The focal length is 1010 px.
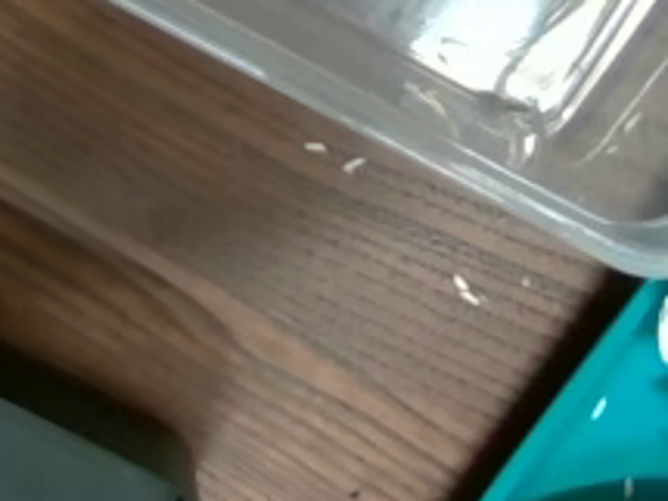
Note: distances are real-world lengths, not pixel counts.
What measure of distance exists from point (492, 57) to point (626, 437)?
0.385 ft

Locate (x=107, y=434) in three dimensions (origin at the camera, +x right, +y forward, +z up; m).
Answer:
(-0.065, 0.285, -0.052)

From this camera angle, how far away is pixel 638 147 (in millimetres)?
285

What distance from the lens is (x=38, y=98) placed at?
274 millimetres

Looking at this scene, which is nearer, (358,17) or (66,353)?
(358,17)

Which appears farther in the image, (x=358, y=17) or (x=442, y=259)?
(x=442, y=259)

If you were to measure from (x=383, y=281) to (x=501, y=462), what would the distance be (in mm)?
67

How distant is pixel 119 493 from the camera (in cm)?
30.6

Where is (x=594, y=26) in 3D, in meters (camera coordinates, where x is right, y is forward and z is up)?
(0.069, 0.275, 0.060)

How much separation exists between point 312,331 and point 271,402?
25 mm

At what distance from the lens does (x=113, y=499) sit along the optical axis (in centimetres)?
30.7

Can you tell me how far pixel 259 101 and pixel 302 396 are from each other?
8.9 centimetres

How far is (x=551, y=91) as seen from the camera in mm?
280

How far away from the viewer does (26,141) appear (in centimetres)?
27.7

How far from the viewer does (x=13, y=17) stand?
0.877ft

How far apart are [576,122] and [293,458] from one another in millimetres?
127

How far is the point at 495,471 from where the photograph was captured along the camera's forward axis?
0.312m

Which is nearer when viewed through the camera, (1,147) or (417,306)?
(1,147)

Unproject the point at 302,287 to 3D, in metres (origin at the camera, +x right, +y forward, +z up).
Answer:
(-0.010, 0.294, -0.011)

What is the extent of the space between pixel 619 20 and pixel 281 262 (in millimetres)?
113

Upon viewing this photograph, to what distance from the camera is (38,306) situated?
29.0cm
